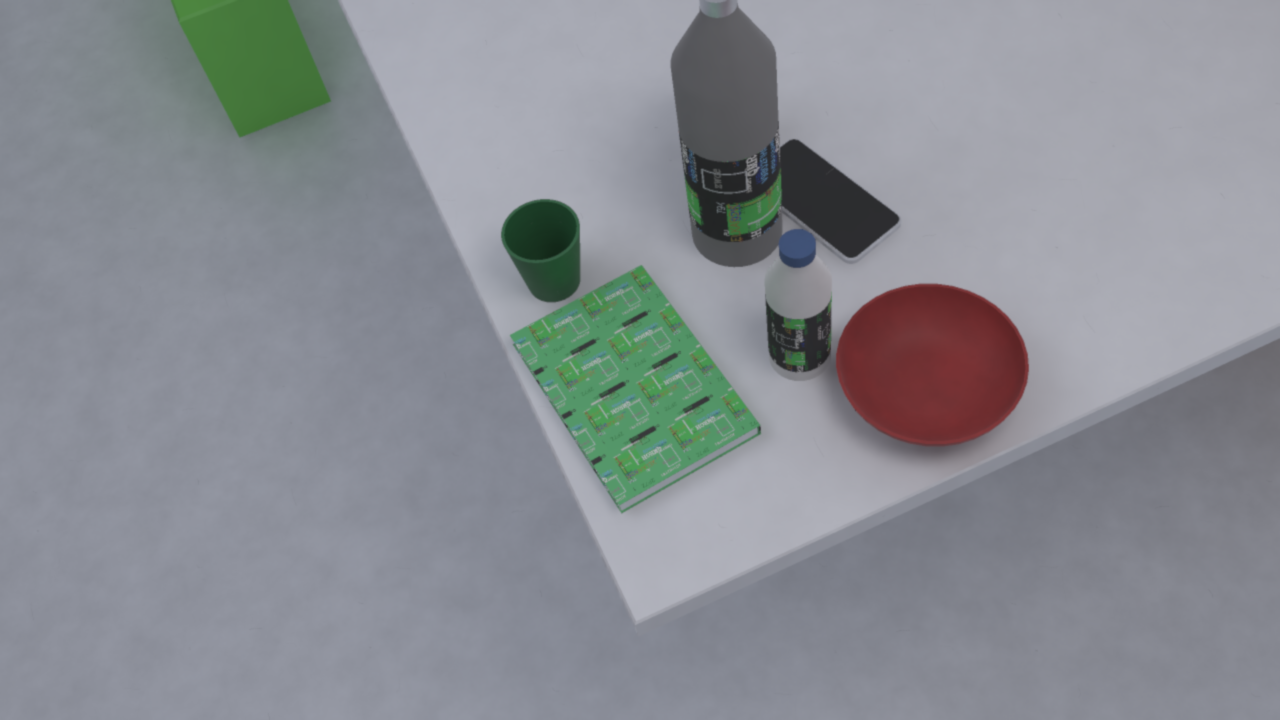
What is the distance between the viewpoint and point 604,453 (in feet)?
4.016

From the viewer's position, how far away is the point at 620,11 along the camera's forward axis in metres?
1.534

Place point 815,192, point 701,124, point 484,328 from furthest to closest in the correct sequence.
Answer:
point 484,328 → point 815,192 → point 701,124

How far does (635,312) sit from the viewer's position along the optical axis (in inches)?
51.17

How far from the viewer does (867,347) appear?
1.255 metres

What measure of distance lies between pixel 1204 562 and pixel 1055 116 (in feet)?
2.276

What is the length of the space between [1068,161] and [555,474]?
2.823ft

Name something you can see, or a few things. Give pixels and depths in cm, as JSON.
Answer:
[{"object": "phone", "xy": [832, 204], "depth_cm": 135.2}, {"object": "bottle", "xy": [798, 308], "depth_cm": 116.3}]

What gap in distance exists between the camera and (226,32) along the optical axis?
85.17 inches

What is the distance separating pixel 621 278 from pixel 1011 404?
1.234ft

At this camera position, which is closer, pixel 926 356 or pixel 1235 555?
pixel 926 356

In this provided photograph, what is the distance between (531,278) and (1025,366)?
0.448 m

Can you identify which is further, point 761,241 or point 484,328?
point 484,328

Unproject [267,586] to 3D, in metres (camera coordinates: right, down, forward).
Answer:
(-0.503, 0.306, 1.894)

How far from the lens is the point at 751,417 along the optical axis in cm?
122.7

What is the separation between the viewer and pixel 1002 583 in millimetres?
1784

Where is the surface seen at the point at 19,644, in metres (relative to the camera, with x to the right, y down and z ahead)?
(-0.836, 0.383, 1.888)

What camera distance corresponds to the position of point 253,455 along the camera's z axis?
6.583 ft
